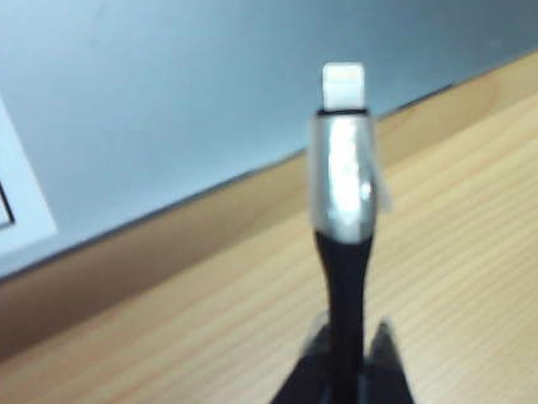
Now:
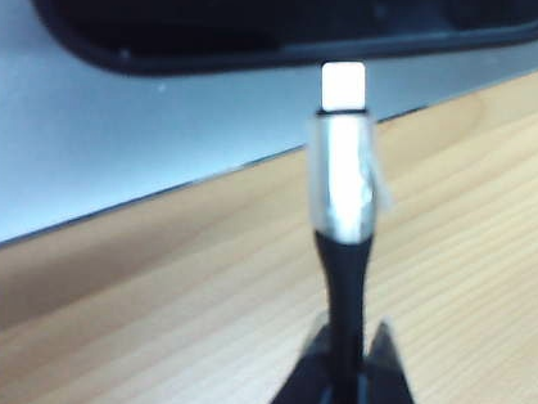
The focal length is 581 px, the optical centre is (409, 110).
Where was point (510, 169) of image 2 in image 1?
[530, 140]
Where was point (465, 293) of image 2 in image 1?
[499, 255]
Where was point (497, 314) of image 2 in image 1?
[532, 271]
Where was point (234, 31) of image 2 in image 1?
moved
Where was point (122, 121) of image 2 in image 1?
[179, 130]
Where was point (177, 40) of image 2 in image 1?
moved
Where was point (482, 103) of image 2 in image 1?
[495, 83]
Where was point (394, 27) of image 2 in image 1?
moved
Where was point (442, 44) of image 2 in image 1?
moved
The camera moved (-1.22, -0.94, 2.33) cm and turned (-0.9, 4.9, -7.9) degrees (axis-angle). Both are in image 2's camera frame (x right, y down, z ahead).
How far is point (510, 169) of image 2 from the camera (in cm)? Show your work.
In image 1: (530, 140)
Lens distortion: small
With the camera's turn undone = (530, 140) rotated by (0.9, -4.9, 7.9) degrees = (474, 143)
Shift in x = 474 - 510 = -36 px
Pixels from centre = 474 - 409 = 65 px
Depth = (focal length * move right - pixels from centre * move ahead) / shift = (581 * (-1.22) - 65 * 2.33) / (-36) = (-708.82 - 151.45) / (-36) = -860.27 / (-36) = 23.9 cm
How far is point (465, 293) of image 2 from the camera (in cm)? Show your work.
In image 1: (499, 255)
Lens distortion: small
With the camera's turn undone = (499, 255) rotated by (0.9, -4.9, 7.9) degrees = (429, 252)
Shift in y = 252 - 293 = -41 px
Pixels from centre = 252 - 110 = 142 px
Depth = (focal length * move down - pixels from centre * move ahead) / shift = (581 * (-0.94) - 142 * 2.33) / (-41) = (-546.14 - 330.86) / (-41) = -877 / (-41) = 21.4 cm
